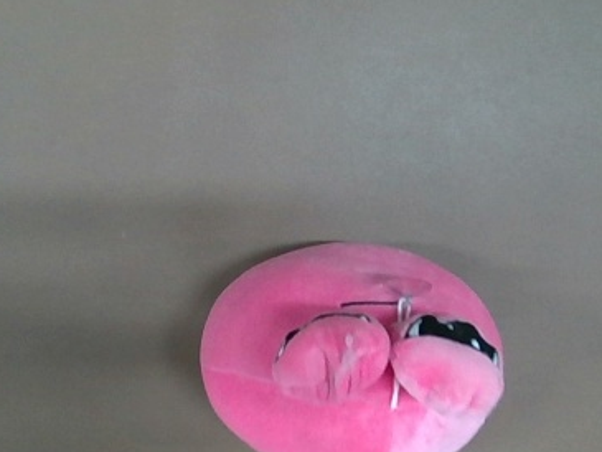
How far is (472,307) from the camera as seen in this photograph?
1.231 feet

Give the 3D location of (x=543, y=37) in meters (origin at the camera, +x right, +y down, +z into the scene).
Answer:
(0.163, -0.126, 0.440)

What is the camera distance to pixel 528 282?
461 millimetres

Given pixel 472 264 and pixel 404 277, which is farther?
pixel 472 264

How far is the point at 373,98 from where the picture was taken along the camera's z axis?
44.7 cm

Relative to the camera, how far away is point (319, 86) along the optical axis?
1.465ft

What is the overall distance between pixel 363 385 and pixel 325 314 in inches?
1.61

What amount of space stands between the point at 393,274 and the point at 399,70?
6.11 inches

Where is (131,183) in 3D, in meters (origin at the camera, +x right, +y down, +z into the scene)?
(-0.120, -0.029, 0.456)

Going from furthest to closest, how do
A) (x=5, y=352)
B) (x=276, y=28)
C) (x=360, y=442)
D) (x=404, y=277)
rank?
1. (x=5, y=352)
2. (x=276, y=28)
3. (x=404, y=277)
4. (x=360, y=442)

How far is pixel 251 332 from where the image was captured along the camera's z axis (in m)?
0.349

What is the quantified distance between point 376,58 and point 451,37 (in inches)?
2.02

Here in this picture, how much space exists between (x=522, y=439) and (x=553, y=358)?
0.068 metres

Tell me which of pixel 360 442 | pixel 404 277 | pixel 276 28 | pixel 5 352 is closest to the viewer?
pixel 360 442

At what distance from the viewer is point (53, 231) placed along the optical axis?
1.513ft

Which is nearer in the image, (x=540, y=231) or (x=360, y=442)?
(x=360, y=442)

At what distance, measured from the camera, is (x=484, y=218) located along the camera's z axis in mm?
456

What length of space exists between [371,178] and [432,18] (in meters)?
0.113

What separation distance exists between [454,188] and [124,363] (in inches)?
10.78

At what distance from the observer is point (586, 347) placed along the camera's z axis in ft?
1.528

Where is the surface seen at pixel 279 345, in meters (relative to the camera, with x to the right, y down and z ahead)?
(-0.011, 0.062, 0.326)

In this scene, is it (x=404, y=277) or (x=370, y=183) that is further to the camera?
(x=370, y=183)

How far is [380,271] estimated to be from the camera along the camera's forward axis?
1.199ft
